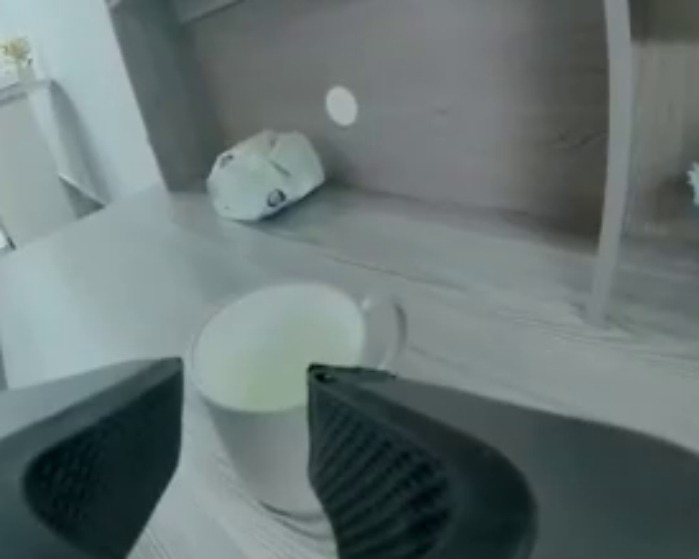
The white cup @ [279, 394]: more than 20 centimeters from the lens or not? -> no
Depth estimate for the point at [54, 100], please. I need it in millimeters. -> 1426 millimeters
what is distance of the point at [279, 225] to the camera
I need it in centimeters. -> 46.5 centimeters
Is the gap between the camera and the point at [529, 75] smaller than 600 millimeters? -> yes
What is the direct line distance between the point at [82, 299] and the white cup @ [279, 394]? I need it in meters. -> 0.352 meters
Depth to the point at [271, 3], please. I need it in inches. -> 16.0 inches
